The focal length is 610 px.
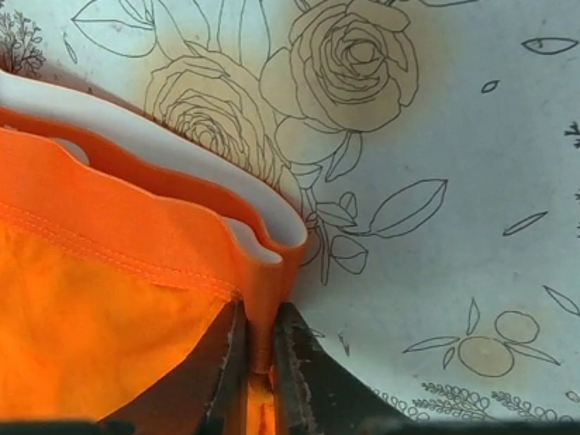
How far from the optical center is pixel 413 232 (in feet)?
0.411

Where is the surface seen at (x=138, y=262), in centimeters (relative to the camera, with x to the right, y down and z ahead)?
(-3.9, 1.2, 15.6)

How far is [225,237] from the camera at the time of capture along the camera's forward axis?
13.8 cm

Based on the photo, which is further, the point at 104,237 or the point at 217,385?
the point at 104,237

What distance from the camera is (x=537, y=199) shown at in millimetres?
109

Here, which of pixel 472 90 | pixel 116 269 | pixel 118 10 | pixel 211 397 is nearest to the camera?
pixel 211 397

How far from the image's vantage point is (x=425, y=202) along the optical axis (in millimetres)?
121

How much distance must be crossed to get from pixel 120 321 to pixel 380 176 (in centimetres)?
9.0

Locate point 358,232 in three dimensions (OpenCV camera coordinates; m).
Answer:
(0.014, 0.003, 0.132)

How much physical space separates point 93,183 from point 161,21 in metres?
0.043

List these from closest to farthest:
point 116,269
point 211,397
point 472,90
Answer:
point 211,397 < point 472,90 < point 116,269

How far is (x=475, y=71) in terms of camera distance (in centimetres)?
10.5

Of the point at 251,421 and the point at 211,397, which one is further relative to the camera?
the point at 251,421

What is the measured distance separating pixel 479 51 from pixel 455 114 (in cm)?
1.2

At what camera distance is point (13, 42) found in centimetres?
16.2

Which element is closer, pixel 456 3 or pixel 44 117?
pixel 456 3

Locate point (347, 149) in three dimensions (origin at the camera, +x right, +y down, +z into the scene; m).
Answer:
(0.011, -0.014, 0.125)

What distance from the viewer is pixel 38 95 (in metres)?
0.157

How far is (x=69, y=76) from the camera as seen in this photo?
6.16 inches

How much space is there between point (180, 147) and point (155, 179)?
0.011 m

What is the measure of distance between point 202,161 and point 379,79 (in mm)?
49

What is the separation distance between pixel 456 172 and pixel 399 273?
0.091ft

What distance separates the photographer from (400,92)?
113mm
